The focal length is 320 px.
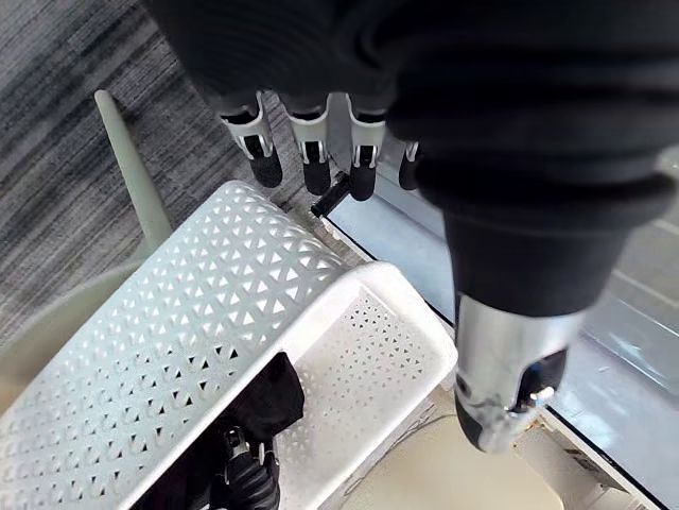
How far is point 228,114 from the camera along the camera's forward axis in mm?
105

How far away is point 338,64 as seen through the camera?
5.1cm

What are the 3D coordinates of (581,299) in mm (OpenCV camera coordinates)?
(45, 7, 61)

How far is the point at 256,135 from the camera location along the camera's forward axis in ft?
0.444

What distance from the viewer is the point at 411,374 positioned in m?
0.355

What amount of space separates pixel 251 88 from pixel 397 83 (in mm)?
31

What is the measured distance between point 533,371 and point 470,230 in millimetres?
40

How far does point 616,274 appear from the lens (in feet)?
0.874

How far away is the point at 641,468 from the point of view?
363 mm

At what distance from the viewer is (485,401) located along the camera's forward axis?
9.4 centimetres

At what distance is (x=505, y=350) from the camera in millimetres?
74

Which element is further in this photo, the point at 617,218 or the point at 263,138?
the point at 263,138

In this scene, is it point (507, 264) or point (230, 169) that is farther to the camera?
point (230, 169)

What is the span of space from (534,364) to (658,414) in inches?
18.57

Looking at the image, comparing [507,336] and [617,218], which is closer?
[617,218]

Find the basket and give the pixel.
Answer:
[245, 320]

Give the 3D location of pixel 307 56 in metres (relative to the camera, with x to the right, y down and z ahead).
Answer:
(-0.007, -0.033, 0.051)
